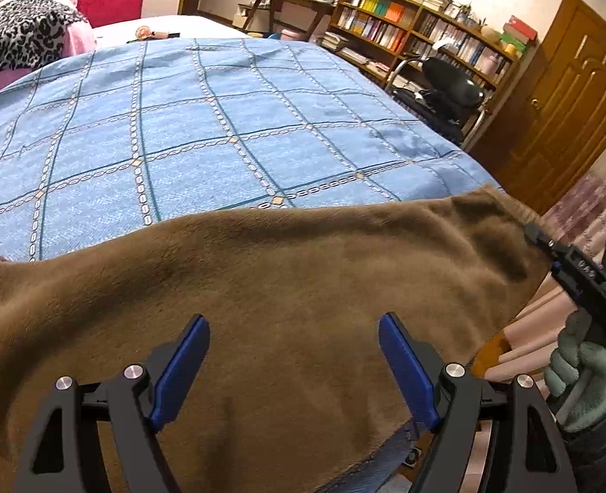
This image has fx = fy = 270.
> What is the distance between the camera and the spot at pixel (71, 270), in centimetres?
12.5
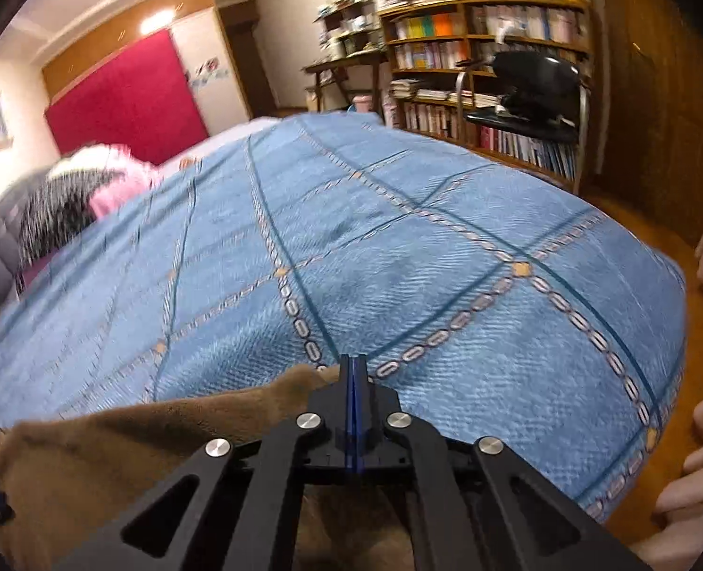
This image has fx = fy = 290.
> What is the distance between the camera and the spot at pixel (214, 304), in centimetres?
22.8
